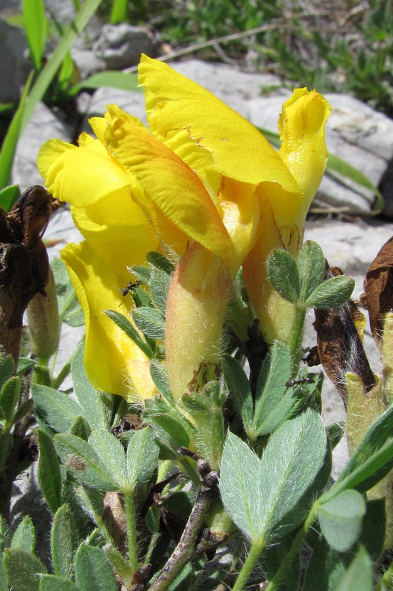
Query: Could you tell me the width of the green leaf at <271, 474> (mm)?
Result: It measures about 8 mm.
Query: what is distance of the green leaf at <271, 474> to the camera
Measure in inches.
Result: That's 3.0 in.
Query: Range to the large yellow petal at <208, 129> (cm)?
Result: It's 8.2 cm away.
